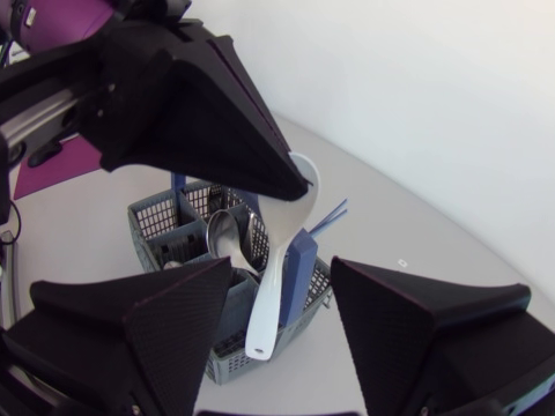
What's the camera depth reading for the point at column 500, row 210?
[A] 21.9 centimeters
[B] 47.9 centimeters
[C] 10.0 centimeters
[D] 4.6 centimeters
[B] 47.9 centimeters

Which is farther away in this picture, the point at column 256, row 242 or the metal spoon at column 228, row 236?
[A] the metal spoon at column 228, row 236
[B] the point at column 256, row 242
[B] the point at column 256, row 242

distance camera the point at column 244, row 268
[A] 11.6 centimeters
[B] 24.8 centimeters
[B] 24.8 centimeters

